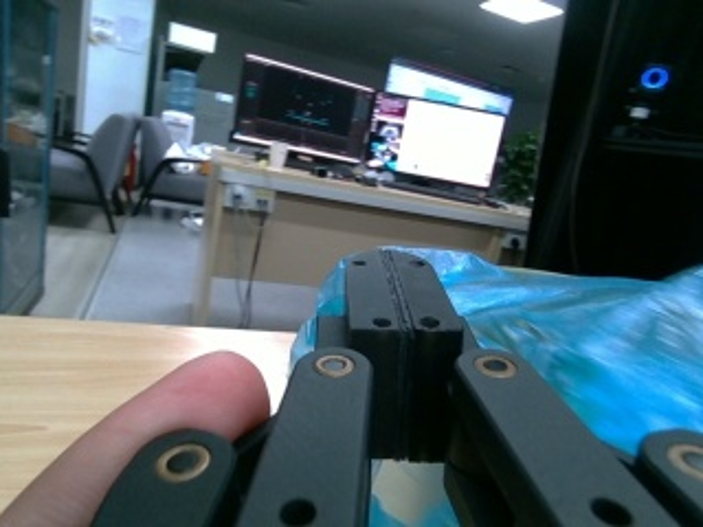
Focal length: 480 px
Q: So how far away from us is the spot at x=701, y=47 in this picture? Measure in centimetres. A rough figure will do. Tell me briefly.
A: The camera is 132cm from the spot at x=701, y=47.
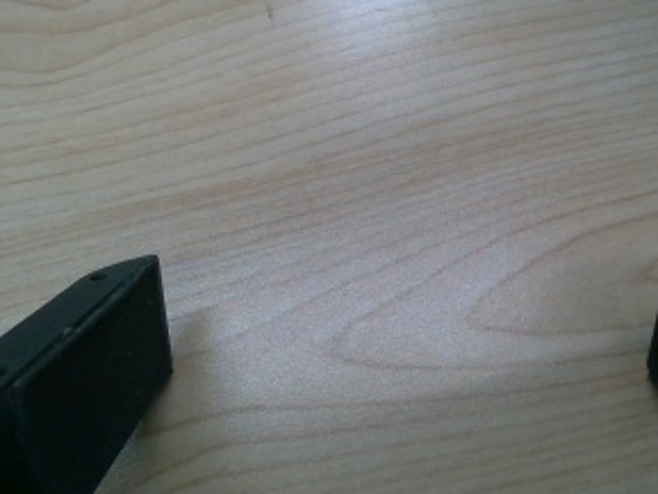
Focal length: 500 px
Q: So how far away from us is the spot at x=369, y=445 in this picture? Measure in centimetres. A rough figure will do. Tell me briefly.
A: The camera is 9cm from the spot at x=369, y=445.
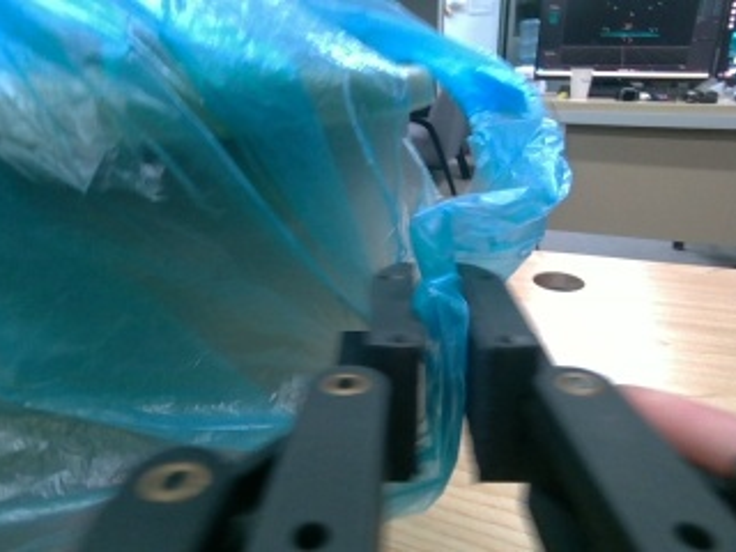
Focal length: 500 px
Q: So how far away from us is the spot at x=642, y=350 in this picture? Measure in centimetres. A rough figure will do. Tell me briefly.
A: The camera is 36cm from the spot at x=642, y=350.
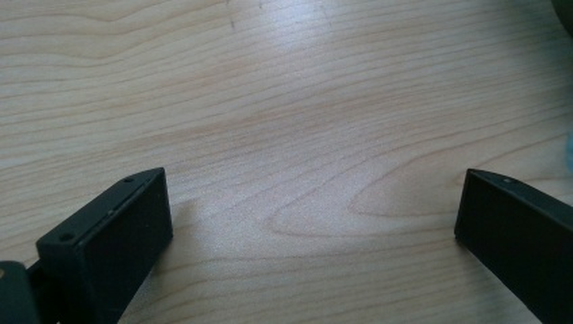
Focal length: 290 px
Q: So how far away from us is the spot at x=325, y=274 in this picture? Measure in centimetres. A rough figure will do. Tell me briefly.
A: The camera is 9cm from the spot at x=325, y=274.
